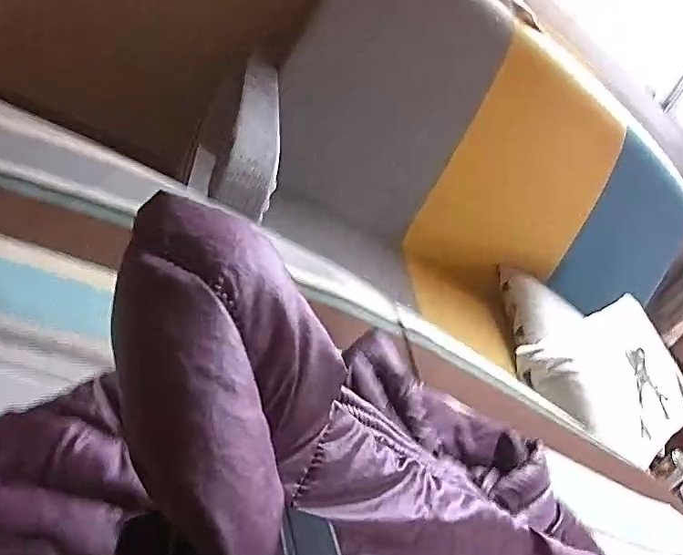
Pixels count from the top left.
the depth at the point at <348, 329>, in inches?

Maybe 15.3 in.

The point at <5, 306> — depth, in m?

0.240 m, roughly.

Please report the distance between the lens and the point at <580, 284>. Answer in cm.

I'd estimate 126.9 cm.

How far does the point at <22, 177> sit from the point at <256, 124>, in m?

About 0.402 m apart.

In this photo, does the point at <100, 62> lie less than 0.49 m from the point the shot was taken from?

No

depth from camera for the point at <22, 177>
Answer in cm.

About 31.7 cm.

